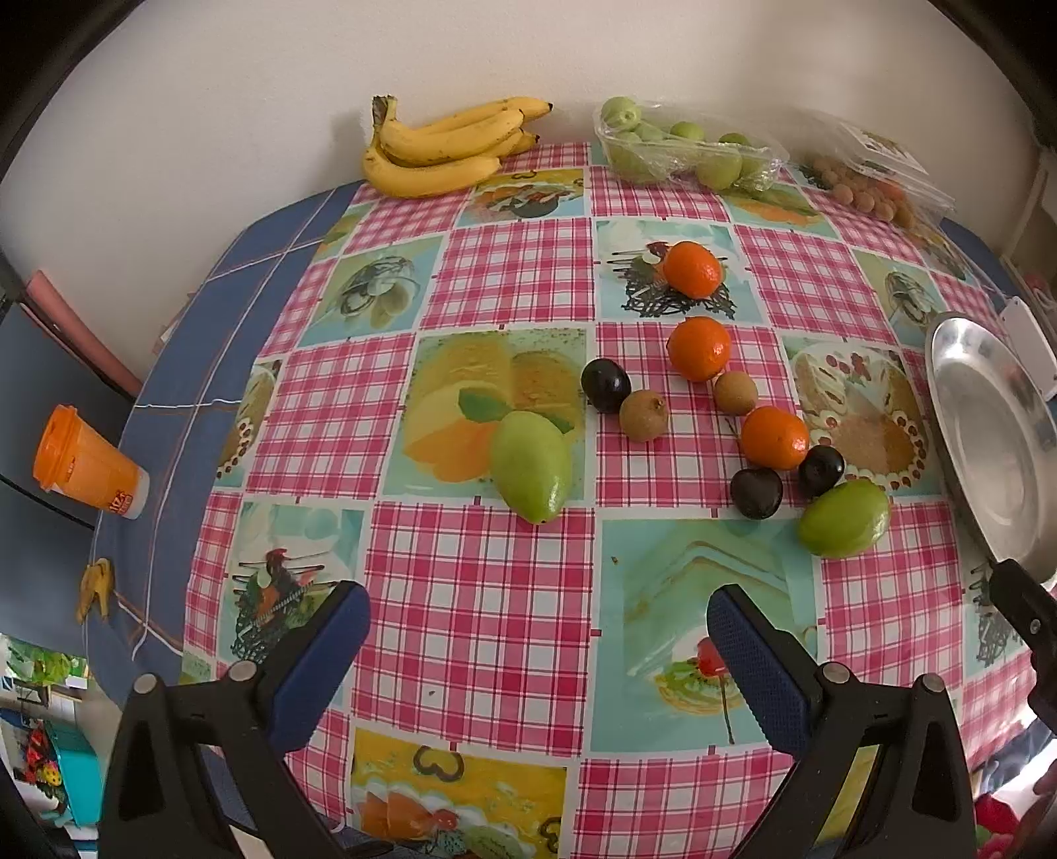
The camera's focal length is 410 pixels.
Estimate the camera's range to the dark plum at column 603, row 380. Answer in inches. Answer in a sentence.
The dark plum at column 603, row 380 has a depth from the camera of 8.0 inches.
What would you say the width of the dark plum at column 603, row 380 is (inches)? Answer in a sentence.
The width across the dark plum at column 603, row 380 works out to 1.1 inches.
